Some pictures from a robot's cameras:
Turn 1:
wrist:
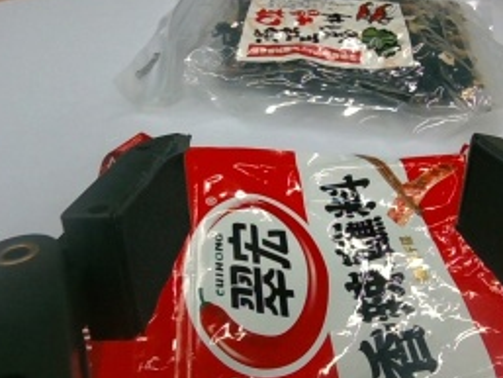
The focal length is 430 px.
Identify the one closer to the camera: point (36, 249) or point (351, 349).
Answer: Point (36, 249) and point (351, 349) differ in depth, and the closer of them is point (36, 249).
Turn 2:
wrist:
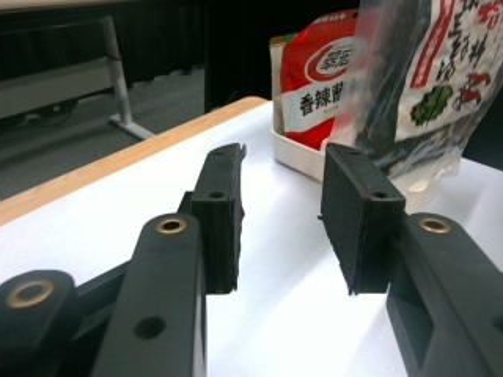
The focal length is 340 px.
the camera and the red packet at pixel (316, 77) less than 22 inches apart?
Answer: yes
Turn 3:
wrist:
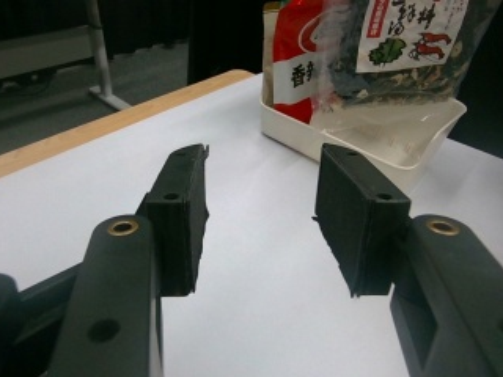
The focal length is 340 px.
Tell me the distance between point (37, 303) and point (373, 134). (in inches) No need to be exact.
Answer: The distance of point (37, 303) from point (373, 134) is about 20 inches.
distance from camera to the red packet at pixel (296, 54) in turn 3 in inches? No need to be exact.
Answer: Relative to the camera, the red packet at pixel (296, 54) in turn 3 sits at a depth of 16 inches.
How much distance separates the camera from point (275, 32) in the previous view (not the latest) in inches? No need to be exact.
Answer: Point (275, 32) in the previous view (not the latest) is at a depth of 52 inches.
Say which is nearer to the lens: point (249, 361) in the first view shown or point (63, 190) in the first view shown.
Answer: Of point (249, 361) in the first view shown and point (63, 190) in the first view shown, nearest the camera position is point (249, 361) in the first view shown.
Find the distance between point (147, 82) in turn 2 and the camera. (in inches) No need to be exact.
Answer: Point (147, 82) in turn 2 is at a depth of 99 inches.
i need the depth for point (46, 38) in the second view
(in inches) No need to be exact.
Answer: Point (46, 38) in the second view lies at roughly 72 inches from the camera.
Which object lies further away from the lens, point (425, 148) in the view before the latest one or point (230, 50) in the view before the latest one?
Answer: Between point (425, 148) in the view before the latest one and point (230, 50) in the view before the latest one, the greater distance from the camera belongs to point (230, 50) in the view before the latest one.
